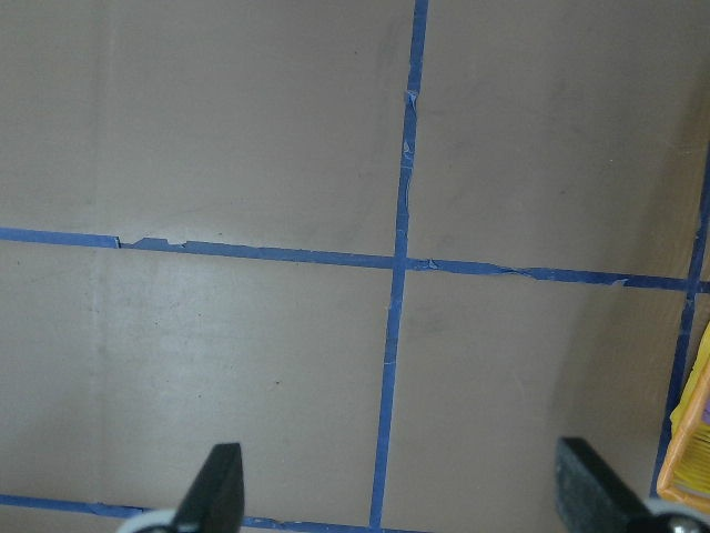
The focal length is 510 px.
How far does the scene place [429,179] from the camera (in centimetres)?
40.6

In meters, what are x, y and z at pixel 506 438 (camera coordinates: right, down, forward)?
(0.122, 0.148, 0.433)

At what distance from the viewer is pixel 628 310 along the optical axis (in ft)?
1.366

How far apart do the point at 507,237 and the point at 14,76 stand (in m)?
0.410

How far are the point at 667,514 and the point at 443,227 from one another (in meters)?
0.314

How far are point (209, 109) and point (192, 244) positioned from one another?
0.355 feet

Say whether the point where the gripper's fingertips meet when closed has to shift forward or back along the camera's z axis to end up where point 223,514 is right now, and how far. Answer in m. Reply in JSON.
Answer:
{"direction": "back", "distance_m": 0.035}

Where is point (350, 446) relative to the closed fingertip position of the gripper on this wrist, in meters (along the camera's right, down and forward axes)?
(-0.021, 0.097, 0.278)

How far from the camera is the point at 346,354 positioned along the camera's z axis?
426 mm

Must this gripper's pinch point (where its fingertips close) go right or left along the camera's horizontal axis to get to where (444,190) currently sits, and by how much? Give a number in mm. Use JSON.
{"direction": "right", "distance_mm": 55}

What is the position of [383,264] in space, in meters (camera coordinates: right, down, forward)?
(0.017, 0.001, 0.416)

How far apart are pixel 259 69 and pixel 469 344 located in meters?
0.276

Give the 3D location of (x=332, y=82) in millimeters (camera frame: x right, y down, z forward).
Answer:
(-23, -140, 397)

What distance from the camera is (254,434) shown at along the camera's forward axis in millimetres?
438

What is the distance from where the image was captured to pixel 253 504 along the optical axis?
0.446 metres

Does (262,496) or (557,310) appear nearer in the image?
(557,310)

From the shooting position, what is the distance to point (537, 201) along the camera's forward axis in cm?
40.6

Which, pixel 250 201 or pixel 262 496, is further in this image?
pixel 262 496

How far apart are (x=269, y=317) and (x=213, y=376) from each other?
2.79 inches

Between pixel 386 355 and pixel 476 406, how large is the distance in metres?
0.087

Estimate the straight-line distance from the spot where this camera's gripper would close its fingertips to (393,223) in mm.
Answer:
268

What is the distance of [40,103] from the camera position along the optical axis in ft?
1.325

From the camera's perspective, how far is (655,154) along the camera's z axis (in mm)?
399

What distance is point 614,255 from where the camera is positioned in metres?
0.411
